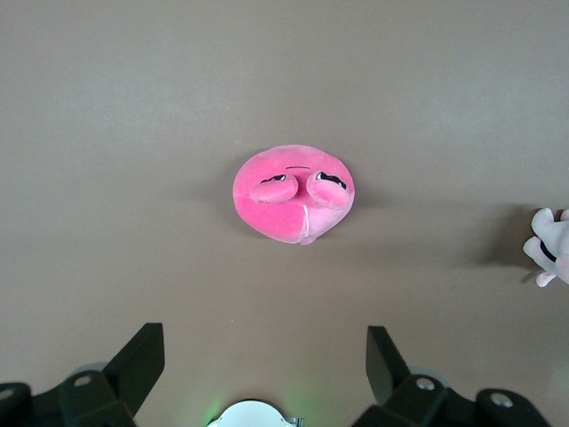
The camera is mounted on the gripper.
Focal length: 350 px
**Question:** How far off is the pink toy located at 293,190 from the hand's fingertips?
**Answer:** 11.2 inches

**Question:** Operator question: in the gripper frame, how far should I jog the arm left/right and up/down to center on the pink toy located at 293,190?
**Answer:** right: 0.7 inches and up: 2.8 inches

